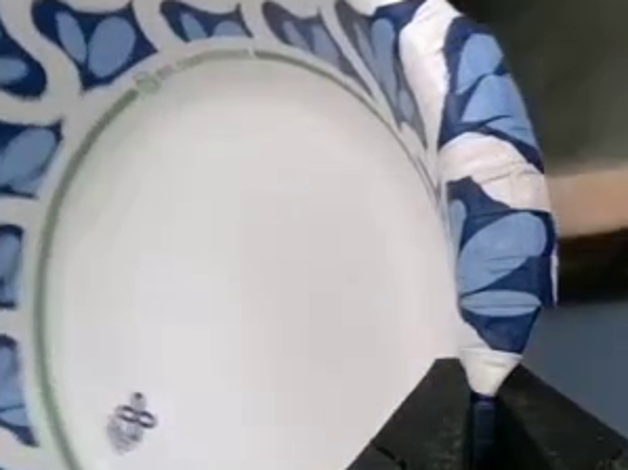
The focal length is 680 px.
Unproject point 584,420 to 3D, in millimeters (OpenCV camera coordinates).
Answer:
(32, 22, 77)

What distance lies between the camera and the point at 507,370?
3.66 inches

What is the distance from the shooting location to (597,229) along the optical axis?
0.642 meters

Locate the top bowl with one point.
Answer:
(223,246)

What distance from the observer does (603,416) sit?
531 millimetres

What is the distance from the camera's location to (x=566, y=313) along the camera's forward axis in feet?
2.047

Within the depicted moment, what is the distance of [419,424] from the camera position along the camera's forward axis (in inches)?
3.05

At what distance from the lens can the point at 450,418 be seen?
79mm

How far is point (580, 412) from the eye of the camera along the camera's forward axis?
7.9cm

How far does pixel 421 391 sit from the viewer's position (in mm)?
89
